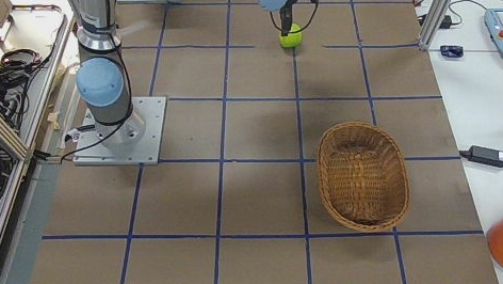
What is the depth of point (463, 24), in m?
1.585
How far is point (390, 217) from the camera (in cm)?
102.1
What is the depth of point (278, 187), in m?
1.137
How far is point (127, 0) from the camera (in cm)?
153.8
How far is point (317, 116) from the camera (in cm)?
126.3
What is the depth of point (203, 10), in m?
1.519
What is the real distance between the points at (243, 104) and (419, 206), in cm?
62.6
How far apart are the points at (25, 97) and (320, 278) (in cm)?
197.1
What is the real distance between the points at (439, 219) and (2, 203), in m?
1.873
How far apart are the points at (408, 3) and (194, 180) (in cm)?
110.6
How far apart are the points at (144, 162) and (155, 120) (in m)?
0.154
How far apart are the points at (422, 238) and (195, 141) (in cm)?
71.2
